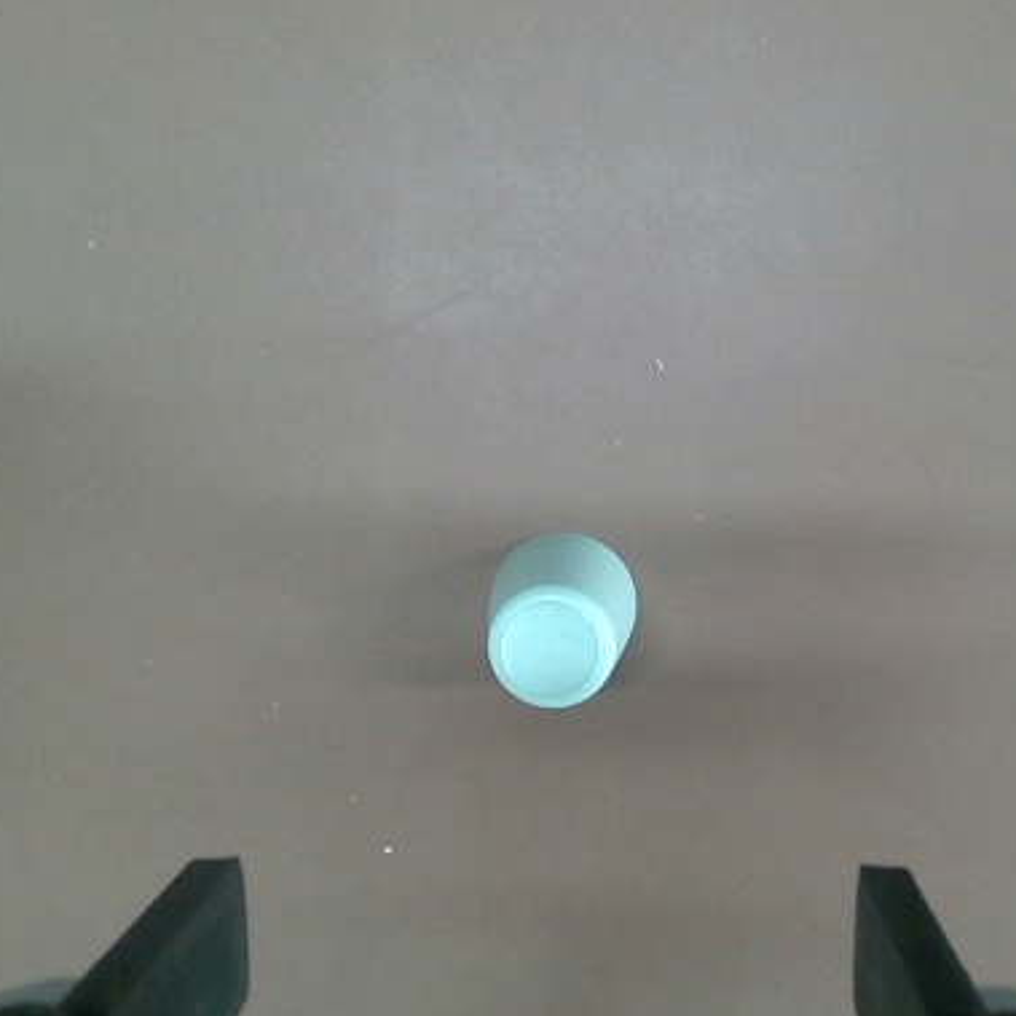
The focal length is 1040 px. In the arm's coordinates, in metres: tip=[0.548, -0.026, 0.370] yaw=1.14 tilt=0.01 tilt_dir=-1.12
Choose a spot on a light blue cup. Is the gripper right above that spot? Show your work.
Light blue cup: at (561, 609)
Spot straight below the gripper: (610, 537)
Gap right in the picture: about -0.021 m
Gap up in the picture: about -0.019 m
Picture right, in the arm's axes = (cos(yaw), sin(yaw)) = (cos(1.14), sin(1.14)) = (0.418, 0.909)
Picture up, in the arm's axes = (-sin(yaw), cos(yaw)) = (-0.909, 0.418)
Move = gap right * picture right + gap up * picture up = -0.021 * (0.418, 0.909) + (-0.019) * (-0.909, 0.418) = (0.008, -0.027) m
Goal = tip + move = (0.548, -0.026) + (0.008, -0.027) = (0.556, -0.053) m
Distance to move = sqrt(0.008^2 + (-0.027)^2) = 0.028 m
Lined up (within 0.02 m)? 0.028 >= 0.02, so no
